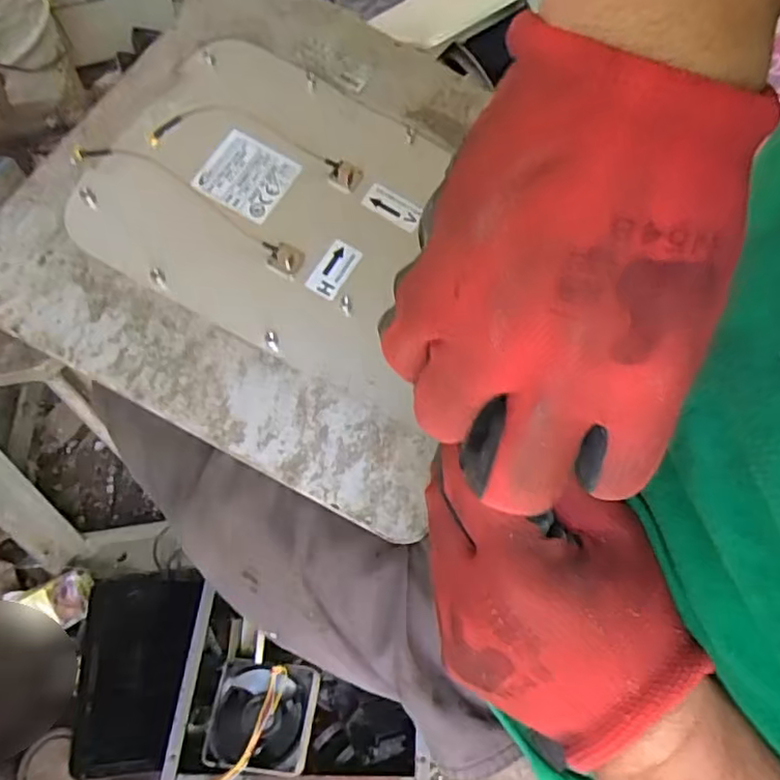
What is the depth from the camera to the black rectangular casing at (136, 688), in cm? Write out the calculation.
Edges: (152, 573), (104, 779)
True span across the line of sight ≈ 24.2 cm
Apparent span = √((152 - 104)² + (779 - 573)²) = 212 px
Focal length ≈ 630 px
Depth = focal length · true span / apparent span = 630 · 24.2 / 212 = 71.9 cm
